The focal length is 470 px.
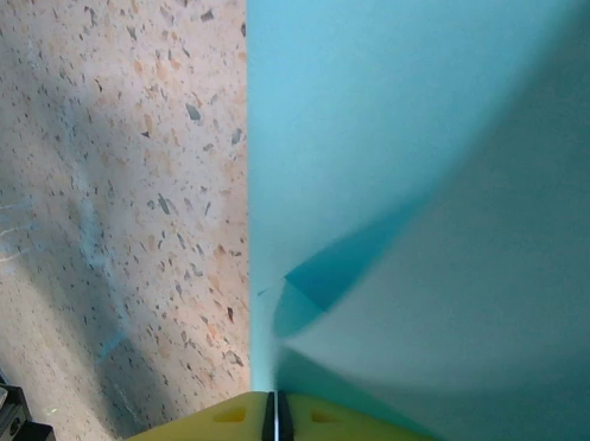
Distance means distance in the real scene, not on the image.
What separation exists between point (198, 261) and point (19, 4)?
97 mm

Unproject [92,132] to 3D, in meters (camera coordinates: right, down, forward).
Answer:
(-0.054, -0.023, 0.122)

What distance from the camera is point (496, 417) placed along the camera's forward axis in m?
0.06

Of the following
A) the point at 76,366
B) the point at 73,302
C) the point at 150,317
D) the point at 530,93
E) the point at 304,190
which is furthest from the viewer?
the point at 76,366

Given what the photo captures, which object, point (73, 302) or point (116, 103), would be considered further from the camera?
point (73, 302)

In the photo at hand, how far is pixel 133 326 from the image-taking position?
14.2 cm

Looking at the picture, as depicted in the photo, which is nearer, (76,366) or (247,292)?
(247,292)

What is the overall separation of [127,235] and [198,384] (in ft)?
0.15

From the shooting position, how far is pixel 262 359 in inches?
3.65

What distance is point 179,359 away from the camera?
0.409 feet

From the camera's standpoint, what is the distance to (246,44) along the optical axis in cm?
7.3

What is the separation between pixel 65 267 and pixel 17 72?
71 mm

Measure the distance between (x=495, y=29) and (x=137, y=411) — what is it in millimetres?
166

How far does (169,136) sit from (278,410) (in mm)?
59

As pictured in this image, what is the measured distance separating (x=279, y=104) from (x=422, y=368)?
0.04m

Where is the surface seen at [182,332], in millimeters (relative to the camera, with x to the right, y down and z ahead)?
(-29, 29, 118)

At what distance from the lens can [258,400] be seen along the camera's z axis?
0.265 feet

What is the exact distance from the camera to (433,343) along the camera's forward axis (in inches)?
2.52

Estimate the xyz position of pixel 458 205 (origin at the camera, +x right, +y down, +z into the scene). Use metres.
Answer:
(0.019, -0.002, 0.056)

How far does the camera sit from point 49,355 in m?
0.24

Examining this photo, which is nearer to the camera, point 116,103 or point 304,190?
point 304,190

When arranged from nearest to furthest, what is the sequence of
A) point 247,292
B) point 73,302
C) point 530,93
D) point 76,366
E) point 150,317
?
point 530,93, point 247,292, point 150,317, point 73,302, point 76,366

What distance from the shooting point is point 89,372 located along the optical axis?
195 mm
